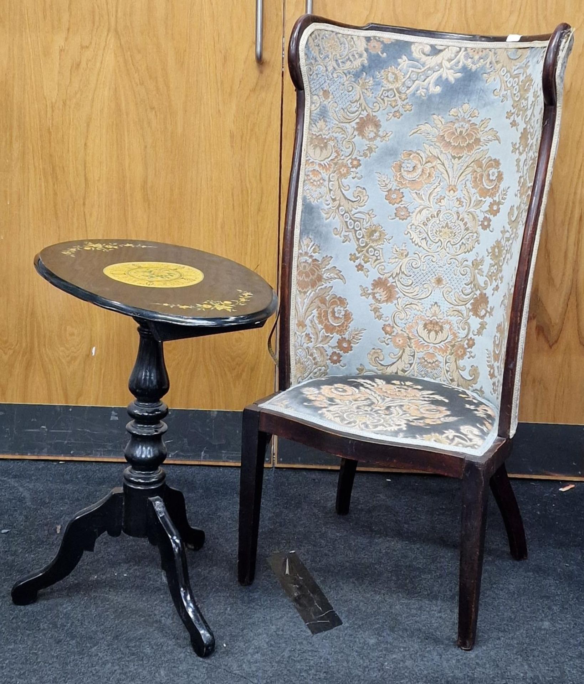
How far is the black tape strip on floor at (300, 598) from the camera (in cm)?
134.5
